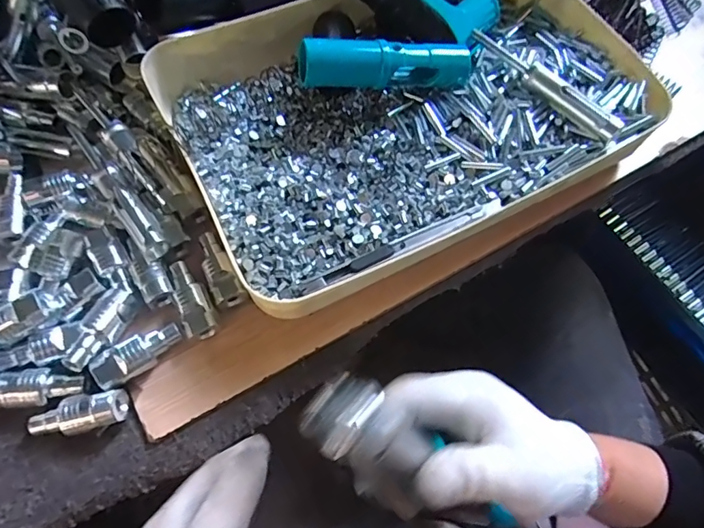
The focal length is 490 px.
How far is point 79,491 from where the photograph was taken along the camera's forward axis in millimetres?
279

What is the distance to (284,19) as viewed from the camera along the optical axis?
0.375 meters

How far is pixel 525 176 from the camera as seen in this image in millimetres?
329

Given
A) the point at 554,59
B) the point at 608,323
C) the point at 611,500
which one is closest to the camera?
the point at 611,500

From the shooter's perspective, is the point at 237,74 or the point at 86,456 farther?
the point at 237,74

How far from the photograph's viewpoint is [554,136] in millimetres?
347

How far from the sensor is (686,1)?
0.469 metres

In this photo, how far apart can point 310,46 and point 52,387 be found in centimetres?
25.9

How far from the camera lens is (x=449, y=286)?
1.168 ft

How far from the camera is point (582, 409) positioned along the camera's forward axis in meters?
0.480

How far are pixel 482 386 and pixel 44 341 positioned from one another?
256mm

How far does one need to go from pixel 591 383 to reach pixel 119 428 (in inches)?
16.14

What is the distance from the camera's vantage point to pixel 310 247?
302mm

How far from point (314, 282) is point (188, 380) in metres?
0.098

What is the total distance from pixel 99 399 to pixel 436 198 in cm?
23.2

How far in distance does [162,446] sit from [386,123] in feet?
0.852

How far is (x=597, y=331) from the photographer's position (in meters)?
0.498

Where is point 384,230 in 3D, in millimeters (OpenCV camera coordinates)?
(20, -21, 308)

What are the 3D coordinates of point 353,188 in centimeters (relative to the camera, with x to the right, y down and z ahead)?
(0.1, -5.0, 32.6)

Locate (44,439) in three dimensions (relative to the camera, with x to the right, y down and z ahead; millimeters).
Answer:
(-177, 101, 285)

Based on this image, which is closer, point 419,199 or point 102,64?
point 419,199

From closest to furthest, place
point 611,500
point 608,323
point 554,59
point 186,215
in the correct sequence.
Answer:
point 611,500, point 186,215, point 554,59, point 608,323

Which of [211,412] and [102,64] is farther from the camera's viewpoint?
[102,64]
